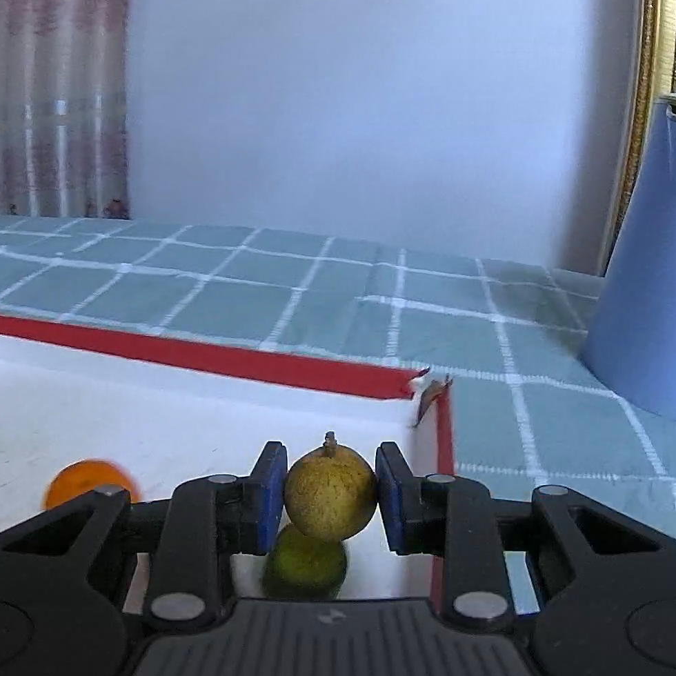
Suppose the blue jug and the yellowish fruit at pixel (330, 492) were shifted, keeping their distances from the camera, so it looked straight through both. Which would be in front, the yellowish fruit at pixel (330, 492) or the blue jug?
the yellowish fruit
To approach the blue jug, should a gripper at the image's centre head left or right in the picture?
right
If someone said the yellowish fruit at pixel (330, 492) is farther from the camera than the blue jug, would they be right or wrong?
wrong
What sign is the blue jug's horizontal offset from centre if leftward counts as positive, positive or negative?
negative
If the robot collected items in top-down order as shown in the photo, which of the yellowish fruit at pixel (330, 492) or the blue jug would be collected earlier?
the blue jug
